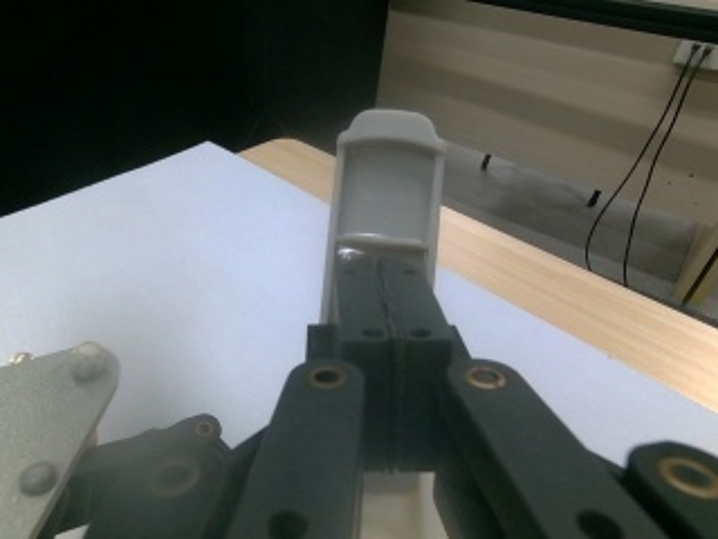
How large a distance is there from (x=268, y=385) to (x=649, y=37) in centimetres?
121.7

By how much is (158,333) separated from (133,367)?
2.6cm

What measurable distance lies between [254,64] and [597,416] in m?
0.850

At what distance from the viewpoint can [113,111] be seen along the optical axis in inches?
28.19

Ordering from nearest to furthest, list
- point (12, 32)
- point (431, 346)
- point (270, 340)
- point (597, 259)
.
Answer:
point (431, 346), point (270, 340), point (12, 32), point (597, 259)

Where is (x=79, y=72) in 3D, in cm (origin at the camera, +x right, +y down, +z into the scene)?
(-38.9, -27.3, 65.3)

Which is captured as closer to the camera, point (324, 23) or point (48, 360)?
point (48, 360)

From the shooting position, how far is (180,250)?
0.342 metres

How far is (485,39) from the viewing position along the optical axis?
50.42 inches

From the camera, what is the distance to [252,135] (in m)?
0.974

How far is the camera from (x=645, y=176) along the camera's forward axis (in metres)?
1.240

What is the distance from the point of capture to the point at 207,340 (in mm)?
279

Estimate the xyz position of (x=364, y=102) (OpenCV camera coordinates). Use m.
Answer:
(0.013, -0.430, 1.256)

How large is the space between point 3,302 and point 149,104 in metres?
0.558

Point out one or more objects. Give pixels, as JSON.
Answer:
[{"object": "upright grey clip", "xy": [384, 187]}]

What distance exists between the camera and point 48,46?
0.607 m

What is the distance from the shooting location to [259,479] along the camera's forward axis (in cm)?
5.1

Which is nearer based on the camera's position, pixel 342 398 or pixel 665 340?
pixel 342 398
